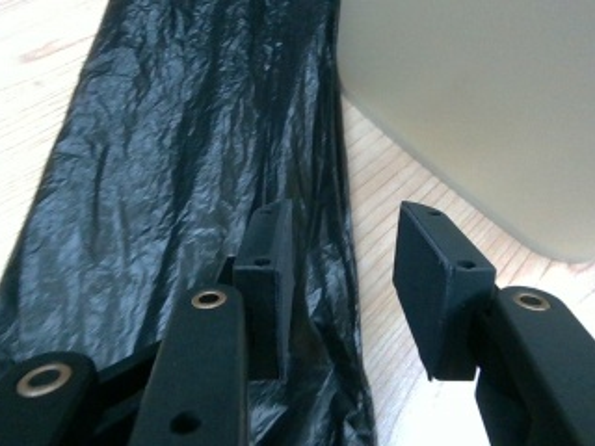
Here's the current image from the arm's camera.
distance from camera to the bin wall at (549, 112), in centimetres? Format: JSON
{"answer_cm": 11.5}

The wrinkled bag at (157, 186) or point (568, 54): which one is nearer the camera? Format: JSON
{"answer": "point (568, 54)"}

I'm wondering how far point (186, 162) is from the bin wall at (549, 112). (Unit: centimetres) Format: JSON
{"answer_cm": 12.7}

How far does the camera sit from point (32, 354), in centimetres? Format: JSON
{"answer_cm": 12.7}

